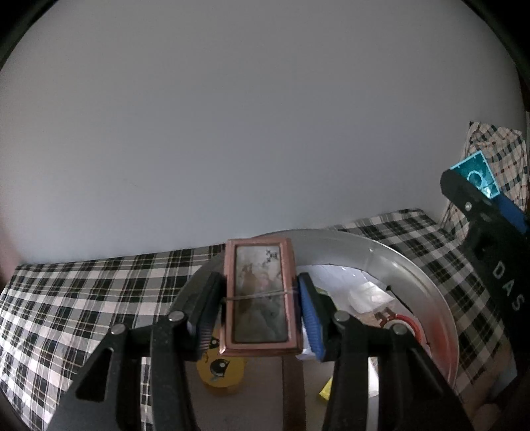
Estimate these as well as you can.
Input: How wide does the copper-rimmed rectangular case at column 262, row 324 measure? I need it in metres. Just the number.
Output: 0.037
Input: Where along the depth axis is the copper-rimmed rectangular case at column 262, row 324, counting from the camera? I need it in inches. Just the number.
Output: 3.6
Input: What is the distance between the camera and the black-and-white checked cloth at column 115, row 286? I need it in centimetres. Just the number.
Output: 24.5
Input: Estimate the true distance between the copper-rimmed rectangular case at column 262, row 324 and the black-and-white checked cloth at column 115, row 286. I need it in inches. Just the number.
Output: 10.8
